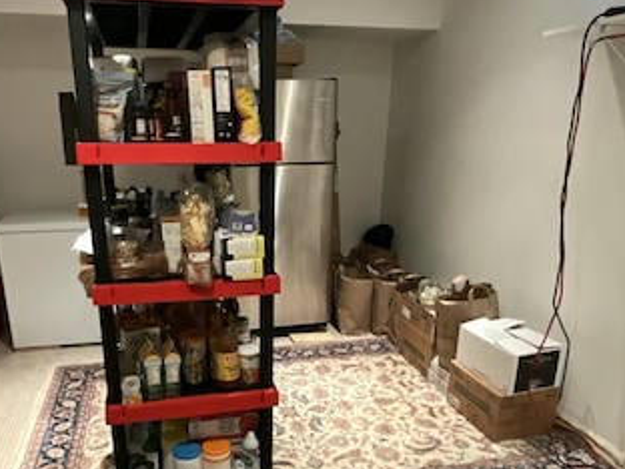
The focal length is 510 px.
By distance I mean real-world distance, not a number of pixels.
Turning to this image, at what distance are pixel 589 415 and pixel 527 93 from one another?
164 centimetres

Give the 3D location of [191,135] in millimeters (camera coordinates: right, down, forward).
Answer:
(-377, -287, 1561)

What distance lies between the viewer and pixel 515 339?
99.0 inches

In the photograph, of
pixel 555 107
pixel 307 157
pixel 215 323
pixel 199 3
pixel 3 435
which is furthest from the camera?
pixel 307 157

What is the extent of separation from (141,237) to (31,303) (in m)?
1.86

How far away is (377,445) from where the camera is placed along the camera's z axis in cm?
229

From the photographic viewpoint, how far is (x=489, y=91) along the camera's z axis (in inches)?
126

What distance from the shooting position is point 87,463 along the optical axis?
201cm

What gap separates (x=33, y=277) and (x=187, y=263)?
2008 mm

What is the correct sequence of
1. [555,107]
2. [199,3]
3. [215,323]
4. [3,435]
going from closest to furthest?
1. [199,3]
2. [215,323]
3. [3,435]
4. [555,107]

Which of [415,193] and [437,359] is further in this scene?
[415,193]

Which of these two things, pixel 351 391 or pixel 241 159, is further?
pixel 351 391

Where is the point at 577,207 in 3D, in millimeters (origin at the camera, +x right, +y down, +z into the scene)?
(1212, -96, 2557)

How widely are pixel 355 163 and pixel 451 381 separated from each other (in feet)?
7.03

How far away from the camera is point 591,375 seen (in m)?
2.43

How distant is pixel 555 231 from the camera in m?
2.68

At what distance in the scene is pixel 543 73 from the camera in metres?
2.79

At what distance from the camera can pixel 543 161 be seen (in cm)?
277

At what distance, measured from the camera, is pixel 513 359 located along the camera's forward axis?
237cm

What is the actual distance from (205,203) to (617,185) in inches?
70.2

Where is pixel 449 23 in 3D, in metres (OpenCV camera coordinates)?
(0.83, -1.29, 3.55)

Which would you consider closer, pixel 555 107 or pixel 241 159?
pixel 241 159

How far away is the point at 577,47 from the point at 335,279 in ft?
6.43
